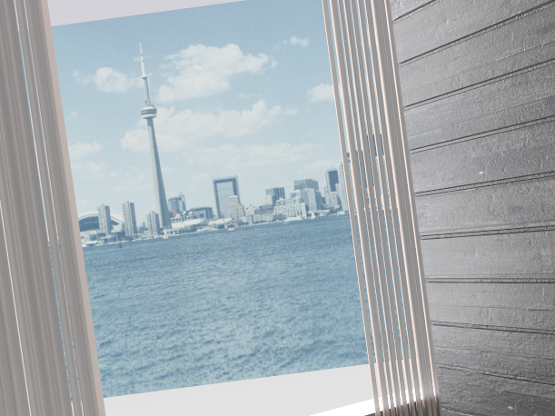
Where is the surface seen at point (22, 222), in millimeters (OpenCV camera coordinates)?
(-722, 41, 2332)

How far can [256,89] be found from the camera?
3175cm

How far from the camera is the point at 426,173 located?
2275 mm

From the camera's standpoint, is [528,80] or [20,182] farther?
[20,182]

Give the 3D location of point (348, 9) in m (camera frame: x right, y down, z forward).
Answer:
(0.25, -0.69, 2.83)

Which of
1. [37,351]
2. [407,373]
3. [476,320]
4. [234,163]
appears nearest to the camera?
[476,320]

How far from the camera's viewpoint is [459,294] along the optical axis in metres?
2.20

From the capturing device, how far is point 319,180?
3155 centimetres

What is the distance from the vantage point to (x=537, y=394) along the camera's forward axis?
77.1 inches

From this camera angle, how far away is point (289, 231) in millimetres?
31592

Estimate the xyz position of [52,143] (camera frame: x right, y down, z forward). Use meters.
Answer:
(-0.65, -0.18, 2.38)

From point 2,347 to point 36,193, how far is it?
1.44ft

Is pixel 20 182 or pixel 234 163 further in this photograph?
pixel 234 163

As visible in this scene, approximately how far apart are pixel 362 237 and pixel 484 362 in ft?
2.57

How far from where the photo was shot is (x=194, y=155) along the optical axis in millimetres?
31899

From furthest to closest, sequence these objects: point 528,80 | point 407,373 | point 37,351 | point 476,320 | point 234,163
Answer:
point 234,163, point 407,373, point 37,351, point 476,320, point 528,80

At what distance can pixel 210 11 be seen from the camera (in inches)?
1256

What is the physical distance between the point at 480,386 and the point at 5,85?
1557 millimetres

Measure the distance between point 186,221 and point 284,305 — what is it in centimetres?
508

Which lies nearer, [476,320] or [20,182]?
[476,320]

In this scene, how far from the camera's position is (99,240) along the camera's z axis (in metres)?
32.1

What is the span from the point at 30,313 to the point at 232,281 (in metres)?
29.6

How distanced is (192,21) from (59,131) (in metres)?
30.5
